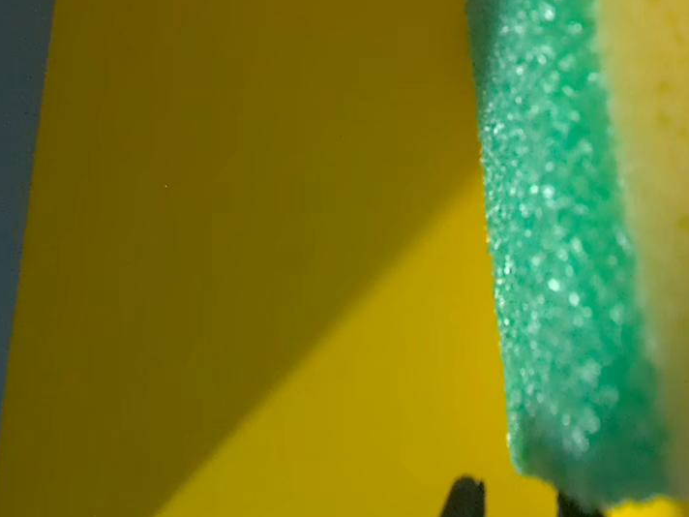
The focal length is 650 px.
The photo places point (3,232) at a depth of 15.6 centimeters.
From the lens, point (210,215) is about 15.8 centimeters away.
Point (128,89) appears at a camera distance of 16.6 centimeters.
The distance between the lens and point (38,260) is 16.1 centimeters.
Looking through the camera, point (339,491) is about 14.6 centimeters away.
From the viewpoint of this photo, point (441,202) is 15.4 centimeters away.
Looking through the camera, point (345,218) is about 15.5 centimeters away.
